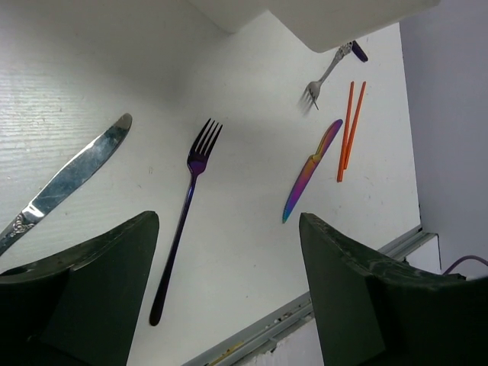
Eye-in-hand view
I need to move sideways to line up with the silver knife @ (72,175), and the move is 13 centimetres left.
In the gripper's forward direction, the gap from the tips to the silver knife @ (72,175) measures 8 centimetres.
